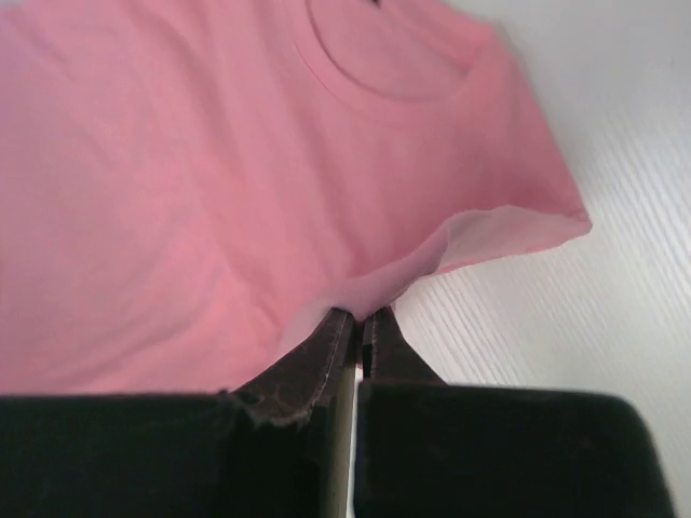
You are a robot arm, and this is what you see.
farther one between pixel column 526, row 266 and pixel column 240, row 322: pixel column 240, row 322
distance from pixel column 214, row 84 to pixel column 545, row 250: 0.26 metres
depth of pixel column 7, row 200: 0.47 metres
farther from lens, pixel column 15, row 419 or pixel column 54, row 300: pixel column 54, row 300
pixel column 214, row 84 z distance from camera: 0.34 metres
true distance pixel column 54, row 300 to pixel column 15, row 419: 0.51 metres
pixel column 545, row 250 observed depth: 0.26 metres
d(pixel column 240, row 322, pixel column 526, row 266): 0.22 metres
